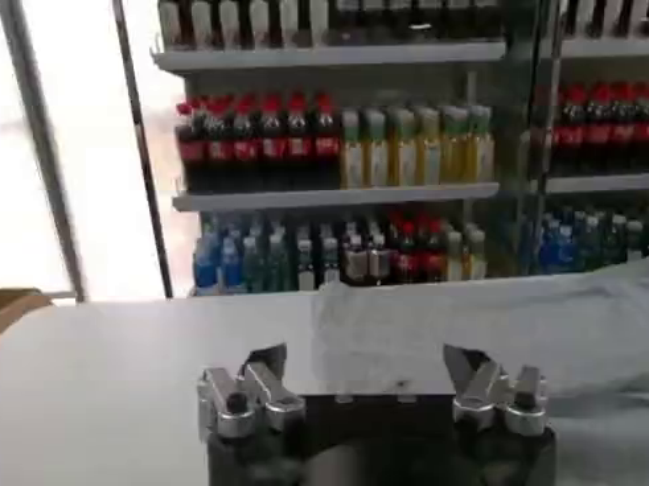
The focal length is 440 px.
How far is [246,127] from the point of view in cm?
115.1

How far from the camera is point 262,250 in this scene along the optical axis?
4.088 feet

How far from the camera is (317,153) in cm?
117.7

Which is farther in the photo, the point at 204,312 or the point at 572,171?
the point at 572,171

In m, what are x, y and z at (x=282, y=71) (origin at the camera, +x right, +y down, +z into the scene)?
(-0.135, -0.549, 1.414)

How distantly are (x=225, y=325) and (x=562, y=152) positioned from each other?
115.9 centimetres

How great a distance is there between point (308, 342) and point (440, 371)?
0.112 m

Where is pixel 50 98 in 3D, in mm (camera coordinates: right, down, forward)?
(-1063, -562, 1734)

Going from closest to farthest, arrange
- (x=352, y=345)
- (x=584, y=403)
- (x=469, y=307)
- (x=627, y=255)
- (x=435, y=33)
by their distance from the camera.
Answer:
(x=584, y=403) → (x=352, y=345) → (x=469, y=307) → (x=435, y=33) → (x=627, y=255)

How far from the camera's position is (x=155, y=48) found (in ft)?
3.752

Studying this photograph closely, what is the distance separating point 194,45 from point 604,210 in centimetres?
129.0

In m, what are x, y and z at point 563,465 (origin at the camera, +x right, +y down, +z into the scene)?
(0.135, 0.126, 0.238)

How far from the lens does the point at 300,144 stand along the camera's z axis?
115.9 cm

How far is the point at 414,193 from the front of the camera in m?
1.184

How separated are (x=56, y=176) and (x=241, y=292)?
3.559 feet

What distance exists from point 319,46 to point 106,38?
1009 mm

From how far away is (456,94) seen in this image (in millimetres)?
1490

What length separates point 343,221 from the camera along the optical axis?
4.618 ft

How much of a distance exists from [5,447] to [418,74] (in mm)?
1460

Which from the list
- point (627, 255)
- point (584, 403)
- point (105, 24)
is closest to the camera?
point (584, 403)

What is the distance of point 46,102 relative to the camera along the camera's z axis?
5.694 feet

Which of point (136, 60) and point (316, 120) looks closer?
point (316, 120)

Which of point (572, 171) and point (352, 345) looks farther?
point (572, 171)
